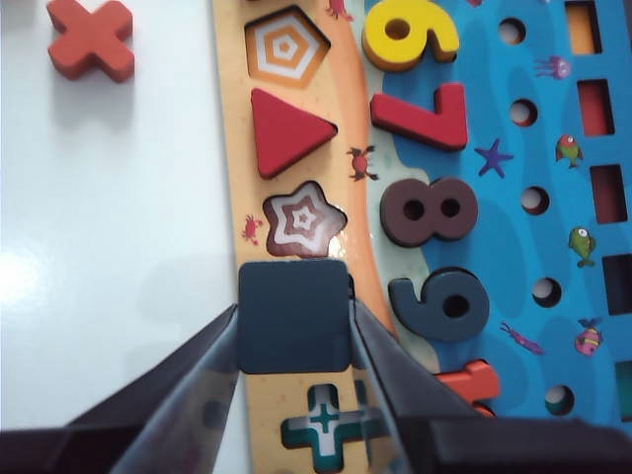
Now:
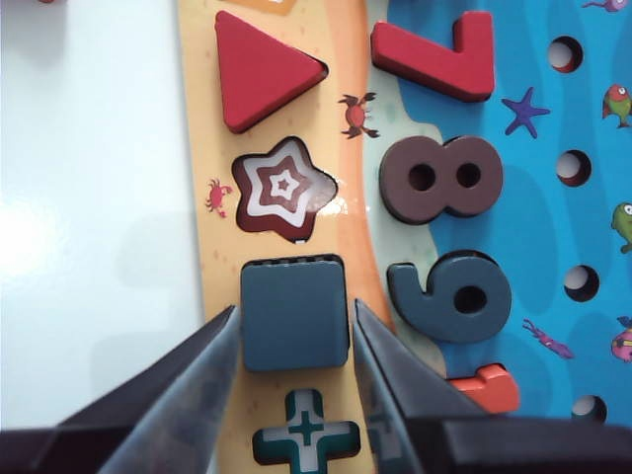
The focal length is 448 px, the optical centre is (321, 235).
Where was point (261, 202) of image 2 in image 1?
[285, 232]
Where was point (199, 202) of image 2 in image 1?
[237, 234]
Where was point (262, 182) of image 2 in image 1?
[286, 216]
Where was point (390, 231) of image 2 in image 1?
[390, 253]
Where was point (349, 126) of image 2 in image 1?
[355, 172]
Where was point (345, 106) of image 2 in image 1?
[351, 156]
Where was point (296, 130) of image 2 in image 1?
[313, 176]
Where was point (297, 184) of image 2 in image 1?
[314, 217]
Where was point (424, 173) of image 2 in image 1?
[415, 206]
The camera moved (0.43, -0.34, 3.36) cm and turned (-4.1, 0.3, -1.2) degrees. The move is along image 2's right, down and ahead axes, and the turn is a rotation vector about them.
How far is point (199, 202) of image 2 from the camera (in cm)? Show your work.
Match in image 1: (237, 234)
Lens distortion: small
Without the rotation = (237, 234) rotated by (4.1, -0.3, 1.2) degrees = (235, 200)
Parallax in x = 235 - 199 = 36 px
Pixels from centre = 235 - 321 = -86 px
Depth = (focal length * move right - pixels from centre * move ahead) / parallax = (448 * 0.43 - (-86) * 3.36) / 36 = (192.64 - (-288.96)) / 36 = 481.6 / 36 = 13.4 cm
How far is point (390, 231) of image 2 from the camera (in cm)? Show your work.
Match in image 1: (390, 253)
Lens distortion: small
Without the rotation = (390, 253) rotated by (4.1, -0.3, 1.2) degrees = (388, 222)
Parallax in y = 222 - 231 = -9 px, too small to triangulate
Depth by eye ~ 13.3 cm
